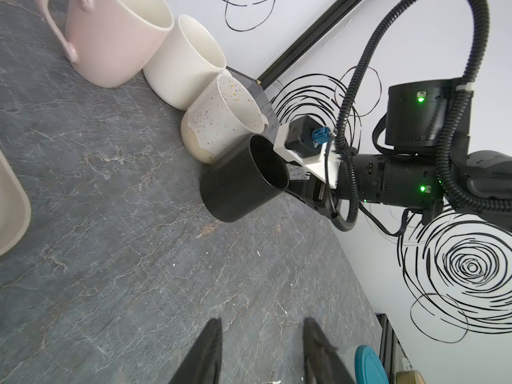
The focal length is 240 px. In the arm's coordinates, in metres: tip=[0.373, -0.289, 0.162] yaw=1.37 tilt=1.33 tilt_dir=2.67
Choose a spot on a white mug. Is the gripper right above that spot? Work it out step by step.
White mug: pixel (223, 116)
Going straight down, the gripper lands at: (102, 375)
Gap right in the picture ≈ 0.008 m
Gap up in the picture ≈ 0.234 m
Picture right, in the arm's axes = (cos(yaw), sin(yaw)) = (cos(1.37), sin(1.37)) = (0.199, 0.980)
Picture up, in the arm's axes = (-sin(yaw), cos(yaw)) = (-0.980, 0.199)
Move = gap right · picture right + gap up · picture up = 0.008 · (0.199, 0.980) + 0.234 · (-0.980, 0.199) = (-0.228, 0.054) m
New position = tip + move = (0.373, -0.289) + (-0.228, 0.054) = (0.145, -0.235) m
Length of the move = √((-0.228)² + 0.054²) = 0.234 m
Lined up (within 0.02 m)? 0.234 ≥ 0.02, so no
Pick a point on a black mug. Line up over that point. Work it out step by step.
Black mug: pixel (245, 180)
Going straight down, the gripper lands at: (102, 375)
Gap right in the picture ≈ 0.063 m
Gap up in the picture ≈ 0.181 m
Picture right, in the arm's axes = (cos(yaw), sin(yaw)) = (cos(1.37), sin(1.37)) = (0.199, 0.980)
Picture up, in the arm's axes = (-sin(yaw), cos(yaw)) = (-0.980, 0.199)
Move = gap right · picture right + gap up · picture up = 0.063 · (0.199, 0.980) + 0.181 · (-0.980, 0.199) = (-0.165, 0.098) m
New position = tip + move = (0.373, -0.289) + (-0.165, 0.098) = (0.208, -0.191) m
Length of the move = √((-0.165)² + 0.098²) = 0.192 m
Lined up already (within 0.02 m)? 0.192 ≥ 0.02, so no
